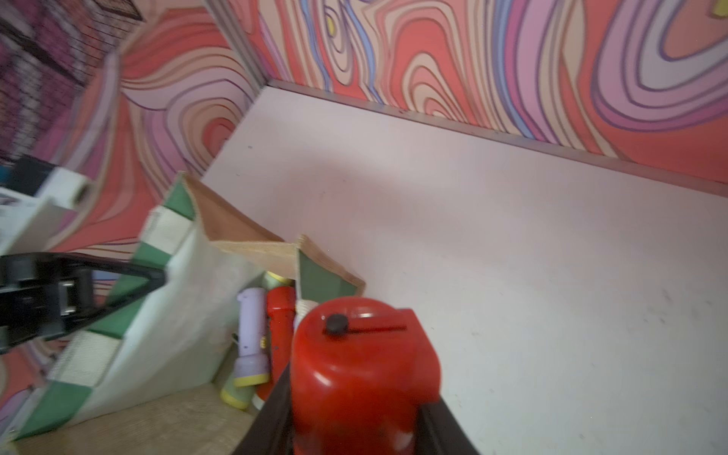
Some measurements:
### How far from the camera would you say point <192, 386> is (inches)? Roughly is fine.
14 in.

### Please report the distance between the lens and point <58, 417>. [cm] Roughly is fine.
24 cm.

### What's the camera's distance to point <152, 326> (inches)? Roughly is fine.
11 in.

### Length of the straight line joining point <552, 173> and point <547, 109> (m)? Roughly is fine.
0.09 m.

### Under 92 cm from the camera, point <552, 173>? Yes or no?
Yes.

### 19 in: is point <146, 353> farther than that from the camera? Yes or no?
No.

